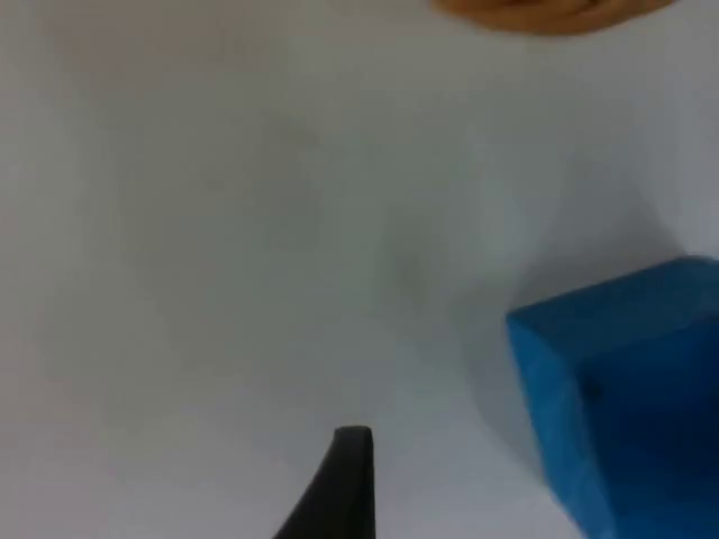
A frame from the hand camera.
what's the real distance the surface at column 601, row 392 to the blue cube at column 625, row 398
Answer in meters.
0.005 meters
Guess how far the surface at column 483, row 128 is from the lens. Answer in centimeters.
16.8 centimeters
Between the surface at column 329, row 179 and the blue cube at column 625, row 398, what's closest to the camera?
The blue cube at column 625, row 398
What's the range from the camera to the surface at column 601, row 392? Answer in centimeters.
13.8 centimeters
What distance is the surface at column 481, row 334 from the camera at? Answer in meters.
0.174 meters
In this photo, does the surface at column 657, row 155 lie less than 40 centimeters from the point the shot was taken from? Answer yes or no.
Yes
